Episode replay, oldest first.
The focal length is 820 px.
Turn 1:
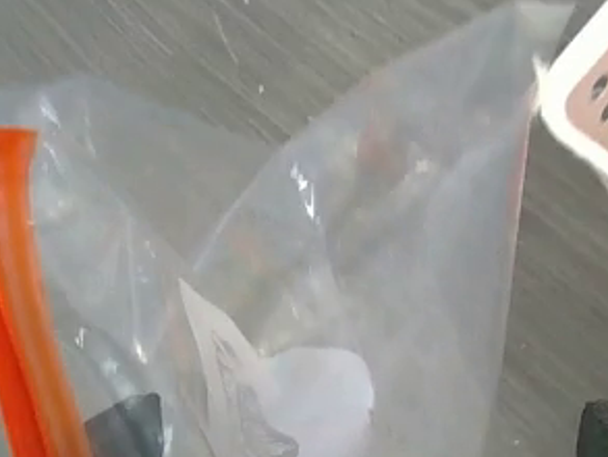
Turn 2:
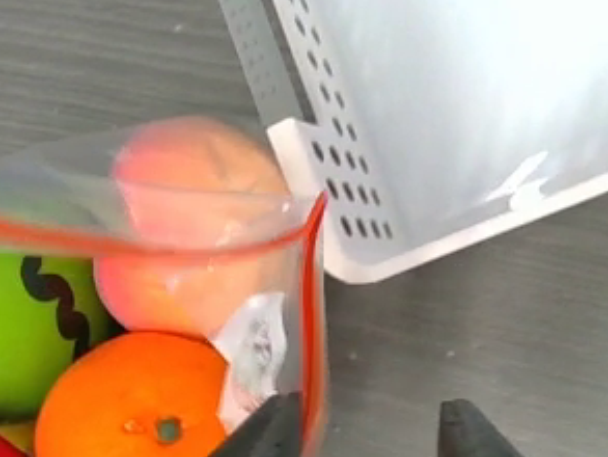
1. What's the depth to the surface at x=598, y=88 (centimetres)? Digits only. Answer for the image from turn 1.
26.1
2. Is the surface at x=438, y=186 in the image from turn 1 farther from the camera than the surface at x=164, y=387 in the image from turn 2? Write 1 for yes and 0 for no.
1
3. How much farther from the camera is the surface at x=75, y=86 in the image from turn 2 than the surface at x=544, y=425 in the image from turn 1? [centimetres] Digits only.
12.1
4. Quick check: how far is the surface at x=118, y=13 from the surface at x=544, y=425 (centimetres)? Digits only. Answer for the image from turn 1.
33.8
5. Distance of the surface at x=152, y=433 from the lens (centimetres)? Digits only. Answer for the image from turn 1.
14.2
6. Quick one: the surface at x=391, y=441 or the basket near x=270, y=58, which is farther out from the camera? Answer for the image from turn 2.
surface at x=391, y=441
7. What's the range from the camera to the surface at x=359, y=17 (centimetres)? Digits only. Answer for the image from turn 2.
37.0
